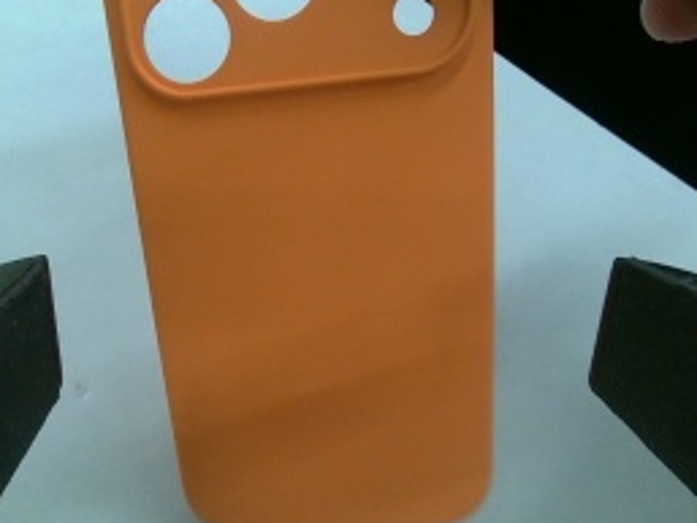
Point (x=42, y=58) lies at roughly 10.9 inches from the camera.
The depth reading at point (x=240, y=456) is 5.3 inches.
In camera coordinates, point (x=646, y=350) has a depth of 3.7 inches.
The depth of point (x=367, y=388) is 5.2 inches.
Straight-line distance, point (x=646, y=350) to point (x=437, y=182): 1.9 inches.
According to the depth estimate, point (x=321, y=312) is 5.0 inches from the camera.
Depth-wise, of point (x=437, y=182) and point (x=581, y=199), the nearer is point (x=437, y=182).
